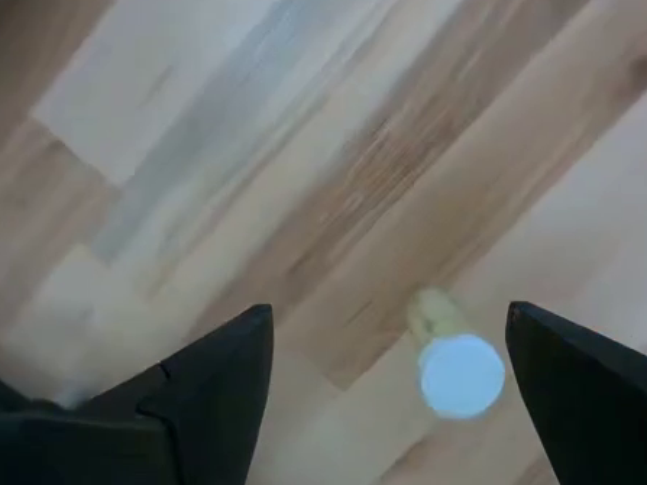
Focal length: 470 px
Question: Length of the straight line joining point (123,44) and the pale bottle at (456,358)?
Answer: 164 millimeters.

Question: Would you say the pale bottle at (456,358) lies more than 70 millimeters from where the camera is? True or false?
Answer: True.

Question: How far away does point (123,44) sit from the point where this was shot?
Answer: 178 millimeters.

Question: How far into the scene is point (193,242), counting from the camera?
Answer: 199 millimeters.

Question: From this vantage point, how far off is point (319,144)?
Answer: 189 millimeters.

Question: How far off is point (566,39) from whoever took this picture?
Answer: 178 millimeters.

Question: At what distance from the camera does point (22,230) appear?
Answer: 195 millimeters.

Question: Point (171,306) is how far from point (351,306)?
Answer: 78 millimeters.

